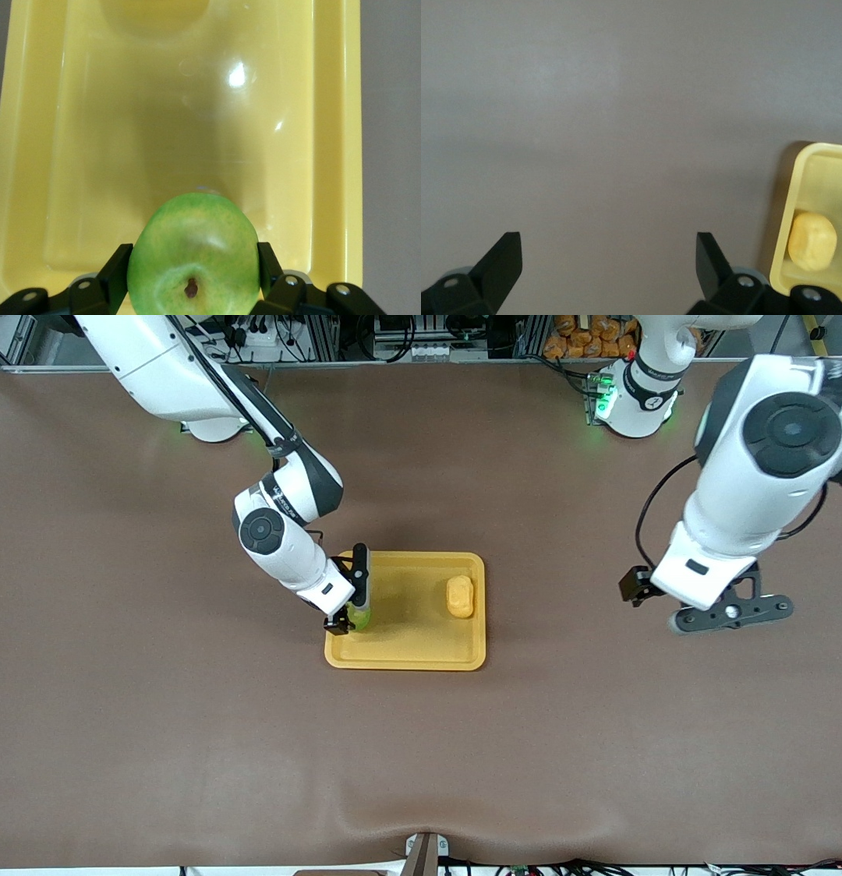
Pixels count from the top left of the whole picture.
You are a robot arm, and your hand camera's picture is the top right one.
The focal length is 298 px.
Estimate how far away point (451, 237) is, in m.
0.592
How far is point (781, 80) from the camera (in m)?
0.461
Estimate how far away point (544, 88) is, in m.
0.521
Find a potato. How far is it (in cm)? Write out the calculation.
Position in the image: (811, 240)
Edge pixels: (805, 271), (819, 214)
Size in the image = √((819 - 805)² + (271 - 214)²) = 59 px
Real size ≈ 9.1 cm
Depth = focal length × real size / size in the image = 298 × 9.1 / 59 = 46.0 cm
